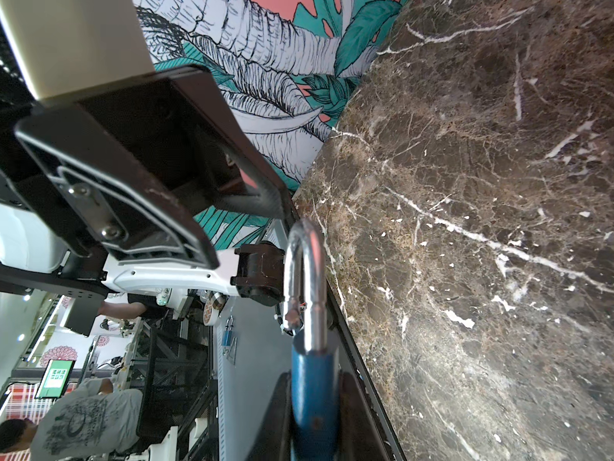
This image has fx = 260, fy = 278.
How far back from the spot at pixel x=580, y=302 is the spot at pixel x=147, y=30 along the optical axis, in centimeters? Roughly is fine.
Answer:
28
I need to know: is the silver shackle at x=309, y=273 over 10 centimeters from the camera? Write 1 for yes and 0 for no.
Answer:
0
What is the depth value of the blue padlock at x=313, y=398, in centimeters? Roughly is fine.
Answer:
6
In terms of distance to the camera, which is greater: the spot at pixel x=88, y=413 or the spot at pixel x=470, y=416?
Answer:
spot at pixel x=88, y=413
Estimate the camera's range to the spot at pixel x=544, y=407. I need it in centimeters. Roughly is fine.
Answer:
20
